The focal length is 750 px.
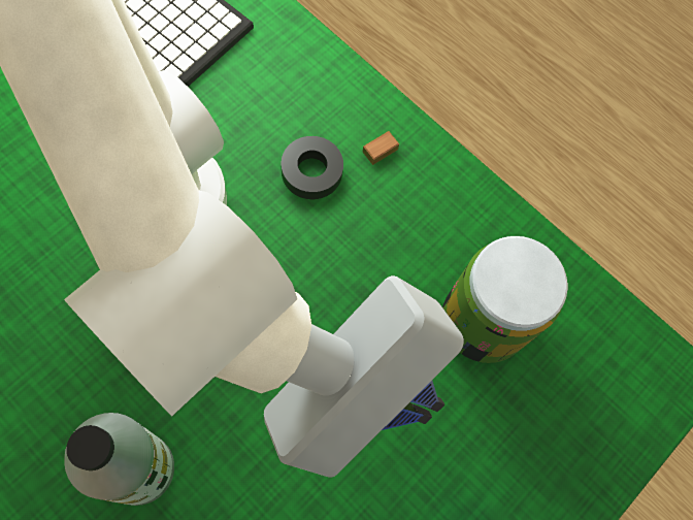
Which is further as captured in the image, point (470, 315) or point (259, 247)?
point (470, 315)

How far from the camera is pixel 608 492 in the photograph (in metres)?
0.72

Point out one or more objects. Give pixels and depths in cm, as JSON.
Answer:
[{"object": "block", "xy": [381, 148], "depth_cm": 81.5}, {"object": "jar", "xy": [506, 297], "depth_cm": 64.2}, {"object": "bottle", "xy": [118, 460], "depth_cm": 54.6}]

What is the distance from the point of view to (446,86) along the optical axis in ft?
6.16

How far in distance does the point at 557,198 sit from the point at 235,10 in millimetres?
1130

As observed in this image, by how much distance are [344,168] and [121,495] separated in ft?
1.35

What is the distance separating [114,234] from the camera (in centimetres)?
39.0

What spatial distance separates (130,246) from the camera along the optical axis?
391mm

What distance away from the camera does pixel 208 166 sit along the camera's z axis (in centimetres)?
77.1

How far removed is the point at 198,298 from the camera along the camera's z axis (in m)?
0.39

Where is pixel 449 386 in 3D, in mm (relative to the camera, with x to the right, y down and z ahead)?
(101, 125, 746)

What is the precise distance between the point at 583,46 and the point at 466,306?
4.912 feet

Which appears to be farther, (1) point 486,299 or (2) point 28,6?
(1) point 486,299

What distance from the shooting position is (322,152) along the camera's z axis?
80.4 cm

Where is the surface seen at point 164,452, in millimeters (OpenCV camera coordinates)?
(-158, 167, 654)

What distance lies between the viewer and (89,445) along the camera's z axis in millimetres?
523

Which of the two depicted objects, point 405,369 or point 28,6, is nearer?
point 28,6

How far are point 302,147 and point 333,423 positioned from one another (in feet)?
1.25
